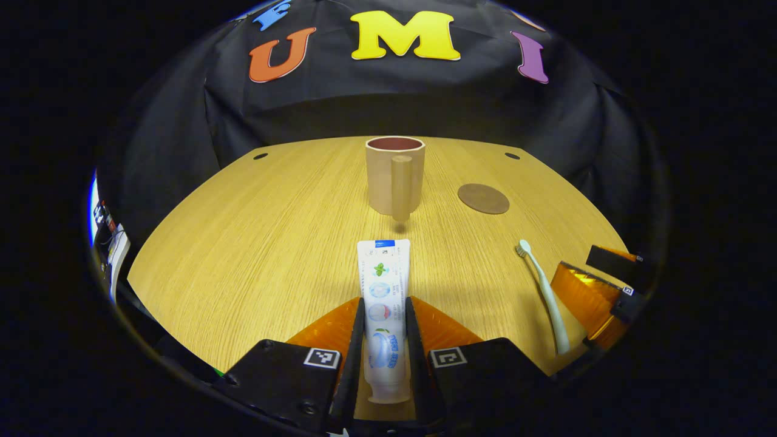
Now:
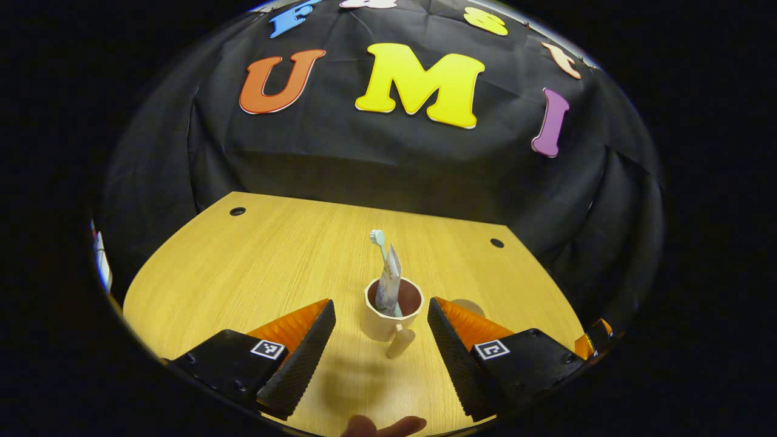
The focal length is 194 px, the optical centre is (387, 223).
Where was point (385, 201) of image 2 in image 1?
[397, 128]
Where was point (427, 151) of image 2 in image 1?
[424, 81]
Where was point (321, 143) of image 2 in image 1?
[329, 89]
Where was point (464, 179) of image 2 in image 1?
[465, 102]
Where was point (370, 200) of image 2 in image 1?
[383, 130]
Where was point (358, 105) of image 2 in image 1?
[354, 57]
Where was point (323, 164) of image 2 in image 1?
[334, 105]
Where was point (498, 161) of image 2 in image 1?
[492, 84]
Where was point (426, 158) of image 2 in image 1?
[425, 86]
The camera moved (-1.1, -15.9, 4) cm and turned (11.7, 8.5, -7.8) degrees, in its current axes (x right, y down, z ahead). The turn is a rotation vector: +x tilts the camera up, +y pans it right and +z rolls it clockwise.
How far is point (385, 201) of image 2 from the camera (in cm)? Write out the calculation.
In image 1: (397, 128)
Lens distortion: too large to triangulate
Depth by eye: about 62.7 cm
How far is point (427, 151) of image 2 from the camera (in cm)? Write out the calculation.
In image 1: (424, 81)
Lens distortion: too large to triangulate
Depth by eye: about 53.5 cm
